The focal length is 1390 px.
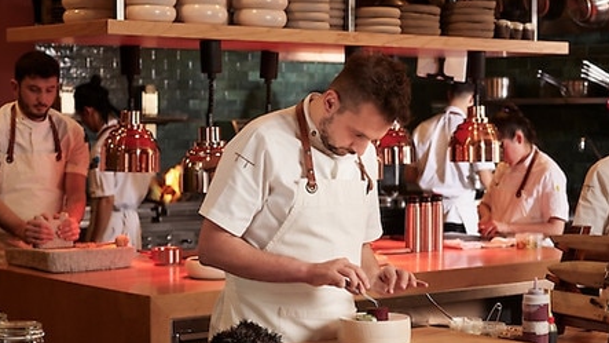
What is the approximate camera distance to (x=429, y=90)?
39.1 ft

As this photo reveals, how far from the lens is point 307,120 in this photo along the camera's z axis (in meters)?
4.33

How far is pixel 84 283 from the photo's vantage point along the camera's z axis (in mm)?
5646

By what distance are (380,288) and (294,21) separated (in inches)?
88.3

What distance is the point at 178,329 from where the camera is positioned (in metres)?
5.33

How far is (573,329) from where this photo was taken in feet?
15.3

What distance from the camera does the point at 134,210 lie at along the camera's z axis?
8.25 metres

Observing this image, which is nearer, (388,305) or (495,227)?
(388,305)

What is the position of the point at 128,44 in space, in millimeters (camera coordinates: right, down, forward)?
(-760, -546, 5994)

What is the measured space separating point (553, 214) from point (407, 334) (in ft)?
11.8

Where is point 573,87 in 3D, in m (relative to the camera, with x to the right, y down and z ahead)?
(1.94, -0.60, 9.98)

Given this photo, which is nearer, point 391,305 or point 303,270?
point 303,270

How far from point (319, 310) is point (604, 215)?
1704mm

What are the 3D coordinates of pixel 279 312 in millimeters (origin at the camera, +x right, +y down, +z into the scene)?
(-78, 444, 4374)

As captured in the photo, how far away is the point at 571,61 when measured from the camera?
10580 mm

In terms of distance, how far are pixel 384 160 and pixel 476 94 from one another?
575mm

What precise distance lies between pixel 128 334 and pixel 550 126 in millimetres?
6097

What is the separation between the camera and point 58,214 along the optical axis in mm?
6597

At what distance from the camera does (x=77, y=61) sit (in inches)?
396

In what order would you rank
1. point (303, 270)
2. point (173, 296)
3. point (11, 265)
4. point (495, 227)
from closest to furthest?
point (303, 270) → point (173, 296) → point (11, 265) → point (495, 227)

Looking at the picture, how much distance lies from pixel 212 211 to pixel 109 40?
1.89 meters

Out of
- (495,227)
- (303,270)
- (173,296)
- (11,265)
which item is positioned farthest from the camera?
(495,227)

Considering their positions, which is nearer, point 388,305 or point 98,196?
point 388,305
